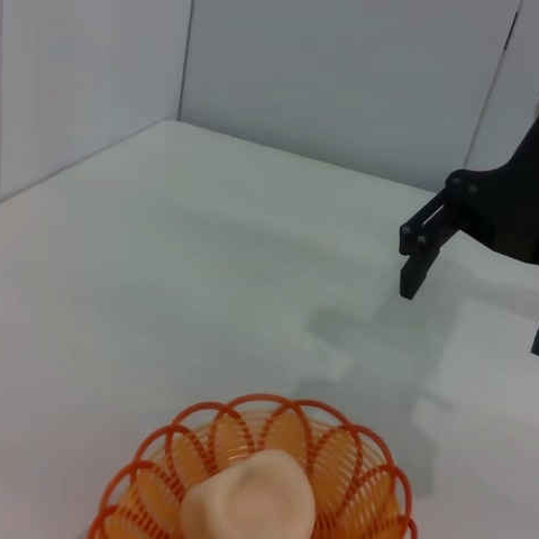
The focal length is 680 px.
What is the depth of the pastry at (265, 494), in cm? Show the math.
Real size ≈ 5.9 cm
Edges: (185, 494), (312, 494)
Size in the image = 312 - 185 = 127 px
Distance from the camera = focal length × real size / size in the image = 680 × 5.9 / 127 = 31.6 cm
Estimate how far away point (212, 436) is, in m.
0.355
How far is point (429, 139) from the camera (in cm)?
86.0
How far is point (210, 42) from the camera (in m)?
0.888
